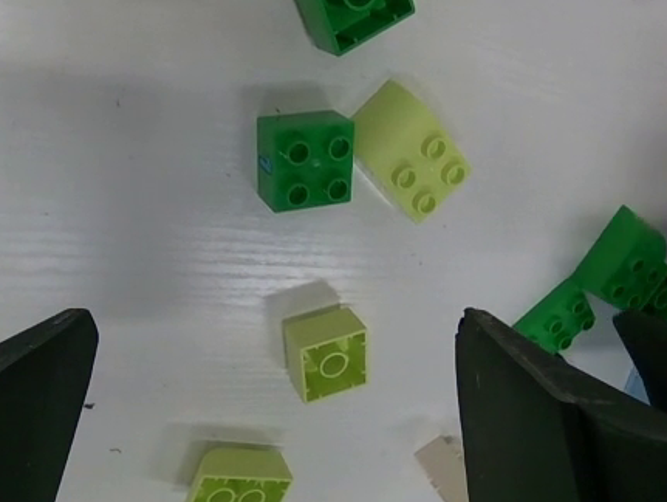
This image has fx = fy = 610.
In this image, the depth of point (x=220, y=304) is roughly 25.2 cm.
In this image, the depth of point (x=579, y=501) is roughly 8.5 cm.
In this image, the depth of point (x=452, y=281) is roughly 30.4 cm.
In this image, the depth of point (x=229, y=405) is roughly 27.8 cm.
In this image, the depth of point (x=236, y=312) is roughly 25.8 cm.
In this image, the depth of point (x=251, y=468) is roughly 27.9 cm.
